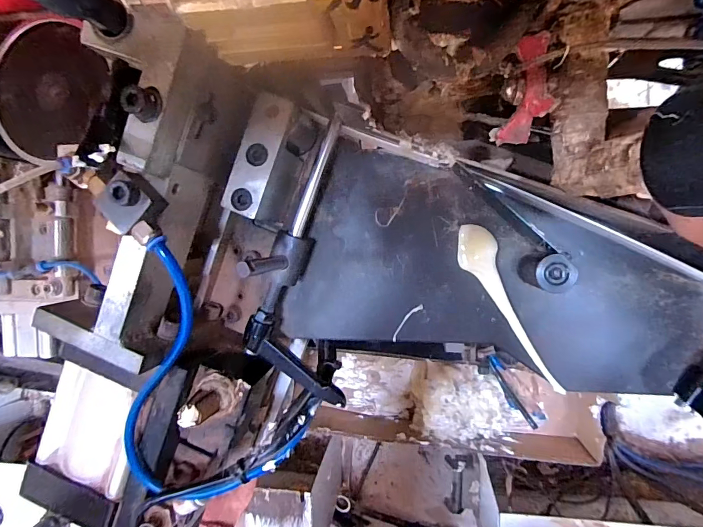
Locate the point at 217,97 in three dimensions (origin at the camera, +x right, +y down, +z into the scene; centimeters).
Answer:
(-7.7, -9.5, 22.2)

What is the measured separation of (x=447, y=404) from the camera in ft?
1.692

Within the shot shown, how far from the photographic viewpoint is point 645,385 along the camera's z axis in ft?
0.900

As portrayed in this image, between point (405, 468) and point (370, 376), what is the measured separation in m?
0.174

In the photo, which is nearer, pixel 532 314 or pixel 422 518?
pixel 532 314

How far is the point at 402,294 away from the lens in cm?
29.9

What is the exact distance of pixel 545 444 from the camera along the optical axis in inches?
22.13

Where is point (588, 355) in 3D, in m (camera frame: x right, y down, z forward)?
(0.171, 0.067, 0.280)

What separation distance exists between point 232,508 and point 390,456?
282 mm

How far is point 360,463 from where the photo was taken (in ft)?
2.063

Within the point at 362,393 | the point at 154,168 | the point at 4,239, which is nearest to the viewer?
the point at 154,168

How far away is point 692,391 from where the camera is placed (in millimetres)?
235

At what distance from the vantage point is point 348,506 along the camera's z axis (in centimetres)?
62.0

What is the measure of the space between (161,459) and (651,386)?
0.344 metres

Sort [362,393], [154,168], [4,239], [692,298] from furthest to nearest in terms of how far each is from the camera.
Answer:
[362,393] → [4,239] → [692,298] → [154,168]

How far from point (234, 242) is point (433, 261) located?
161 mm

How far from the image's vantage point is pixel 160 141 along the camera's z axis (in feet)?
0.648

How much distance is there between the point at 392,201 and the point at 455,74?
13.3 centimetres

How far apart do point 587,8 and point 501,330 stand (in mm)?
200

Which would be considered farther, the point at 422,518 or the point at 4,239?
the point at 422,518

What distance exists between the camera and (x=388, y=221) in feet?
0.973

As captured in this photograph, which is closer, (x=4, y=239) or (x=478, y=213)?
(x=478, y=213)

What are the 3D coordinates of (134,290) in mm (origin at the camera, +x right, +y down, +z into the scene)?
(-125, 15, 222)
